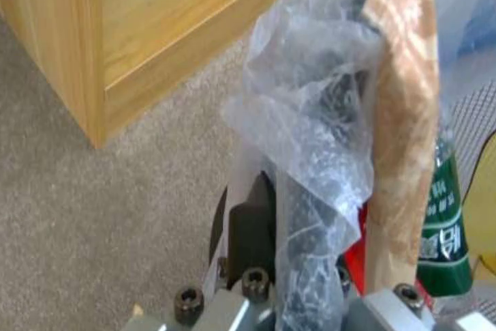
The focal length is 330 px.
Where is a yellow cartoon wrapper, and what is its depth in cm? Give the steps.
Position in the image: (400, 4)
Opposite edges: (374, 122), (437, 121)
Size in pixels = √((437 - 374)² + (122 - 121)²) = 63 px
Real size ≈ 1.8 cm
Distance = focal length × real size / size in pixels = 330 × 1.8 / 63 = 9.4 cm
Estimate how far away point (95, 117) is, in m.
0.434
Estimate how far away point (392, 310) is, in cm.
8.5
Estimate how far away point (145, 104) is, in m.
0.510
